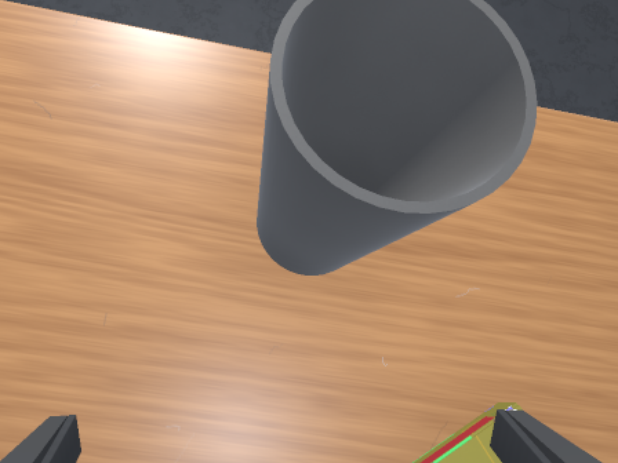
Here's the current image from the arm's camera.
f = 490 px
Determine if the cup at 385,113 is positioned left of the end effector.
No
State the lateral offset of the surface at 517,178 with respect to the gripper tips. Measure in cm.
12.8 cm right
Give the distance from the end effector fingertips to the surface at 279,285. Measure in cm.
Roughly 11.0 cm
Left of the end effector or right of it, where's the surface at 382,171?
Right
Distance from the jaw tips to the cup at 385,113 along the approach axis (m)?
Roughly 0.091 m
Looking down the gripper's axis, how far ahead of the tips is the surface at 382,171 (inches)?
Roughly 4.1 in
